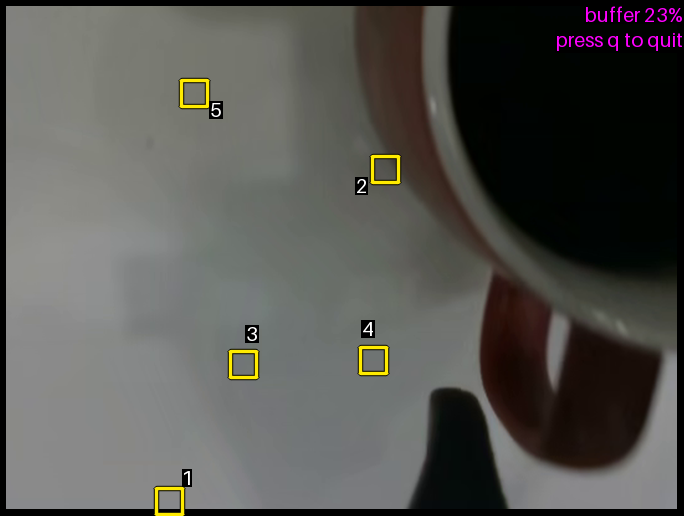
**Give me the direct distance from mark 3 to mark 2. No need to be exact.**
0.07 meters

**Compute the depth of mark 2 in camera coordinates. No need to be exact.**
0.20 meters

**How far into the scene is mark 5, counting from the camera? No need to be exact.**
0.19 meters

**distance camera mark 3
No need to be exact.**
0.21 meters

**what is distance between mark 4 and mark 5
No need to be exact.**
0.09 meters

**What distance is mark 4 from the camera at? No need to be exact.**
0.21 meters

